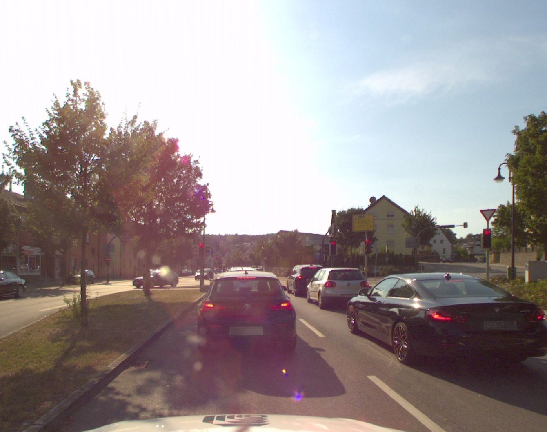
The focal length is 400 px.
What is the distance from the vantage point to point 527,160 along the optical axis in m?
16.3

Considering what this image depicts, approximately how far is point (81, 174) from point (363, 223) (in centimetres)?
2457

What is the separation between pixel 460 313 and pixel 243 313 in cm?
315

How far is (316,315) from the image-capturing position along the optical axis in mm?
12168

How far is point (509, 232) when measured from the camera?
91.9 feet

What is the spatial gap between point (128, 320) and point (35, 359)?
456cm

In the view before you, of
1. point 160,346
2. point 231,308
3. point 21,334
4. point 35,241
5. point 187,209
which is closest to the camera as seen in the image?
point 231,308

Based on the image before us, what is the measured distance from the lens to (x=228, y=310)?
6.47 m

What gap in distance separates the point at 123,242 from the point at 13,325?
54989 mm

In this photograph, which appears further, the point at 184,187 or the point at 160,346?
the point at 184,187

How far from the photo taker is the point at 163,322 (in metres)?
9.55

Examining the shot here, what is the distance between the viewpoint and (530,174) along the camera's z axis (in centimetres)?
1655

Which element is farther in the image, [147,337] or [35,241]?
[35,241]

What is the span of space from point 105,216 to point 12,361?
385cm

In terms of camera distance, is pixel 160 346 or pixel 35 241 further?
pixel 35 241

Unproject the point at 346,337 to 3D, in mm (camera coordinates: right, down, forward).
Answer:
(1490, 2556, 8344)

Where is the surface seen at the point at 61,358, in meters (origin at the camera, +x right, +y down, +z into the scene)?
(-3.24, 2.13, 5.47)

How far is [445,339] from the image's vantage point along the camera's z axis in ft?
17.7

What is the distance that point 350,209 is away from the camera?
2335 inches

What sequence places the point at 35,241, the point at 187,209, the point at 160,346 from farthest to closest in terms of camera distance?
the point at 35,241, the point at 187,209, the point at 160,346

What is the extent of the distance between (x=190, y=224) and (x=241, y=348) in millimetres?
11884

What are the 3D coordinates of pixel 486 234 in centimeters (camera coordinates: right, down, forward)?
(1232, 123, 2505)

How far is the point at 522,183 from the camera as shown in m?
16.8
